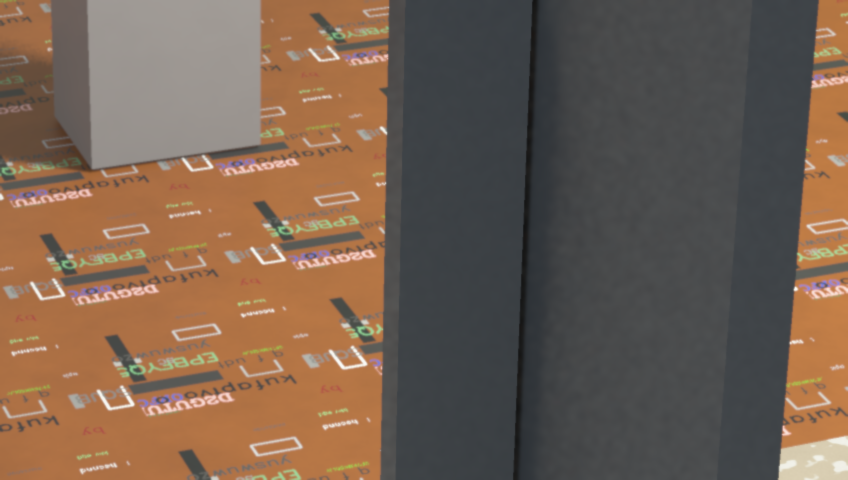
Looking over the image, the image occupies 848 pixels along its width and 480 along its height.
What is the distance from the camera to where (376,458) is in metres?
2.636

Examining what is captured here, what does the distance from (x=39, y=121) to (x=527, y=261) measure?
260.8cm

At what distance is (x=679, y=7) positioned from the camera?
43.3 centimetres

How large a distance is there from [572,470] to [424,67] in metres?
0.098

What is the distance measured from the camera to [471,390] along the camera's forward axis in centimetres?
66.0

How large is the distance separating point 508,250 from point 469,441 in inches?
1.79

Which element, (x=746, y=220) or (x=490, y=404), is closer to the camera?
(x=746, y=220)

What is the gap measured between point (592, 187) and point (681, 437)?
10.8cm

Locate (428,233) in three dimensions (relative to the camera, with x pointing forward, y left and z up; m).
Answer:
(0.642, -0.001, 0.001)

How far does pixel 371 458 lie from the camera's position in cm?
263.6

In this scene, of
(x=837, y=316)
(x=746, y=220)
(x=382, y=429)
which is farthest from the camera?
(x=837, y=316)

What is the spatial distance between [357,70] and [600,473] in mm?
2837

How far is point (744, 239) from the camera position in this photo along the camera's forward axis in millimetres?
389

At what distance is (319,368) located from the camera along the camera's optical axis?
2.772m

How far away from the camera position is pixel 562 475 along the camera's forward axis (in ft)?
1.925

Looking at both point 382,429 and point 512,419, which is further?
point 382,429

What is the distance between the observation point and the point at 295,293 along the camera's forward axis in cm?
289.7

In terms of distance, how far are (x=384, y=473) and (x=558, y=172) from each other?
0.144m

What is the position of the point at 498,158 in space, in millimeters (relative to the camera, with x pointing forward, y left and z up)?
(636, -15, 16)

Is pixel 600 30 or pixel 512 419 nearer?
pixel 600 30

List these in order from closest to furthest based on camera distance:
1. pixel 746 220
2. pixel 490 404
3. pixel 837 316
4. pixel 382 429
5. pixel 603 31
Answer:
pixel 746 220 → pixel 603 31 → pixel 490 404 → pixel 382 429 → pixel 837 316

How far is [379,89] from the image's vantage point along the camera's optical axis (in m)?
3.312

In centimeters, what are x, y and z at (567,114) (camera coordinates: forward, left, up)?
(57.3, -2.6, 2.3)
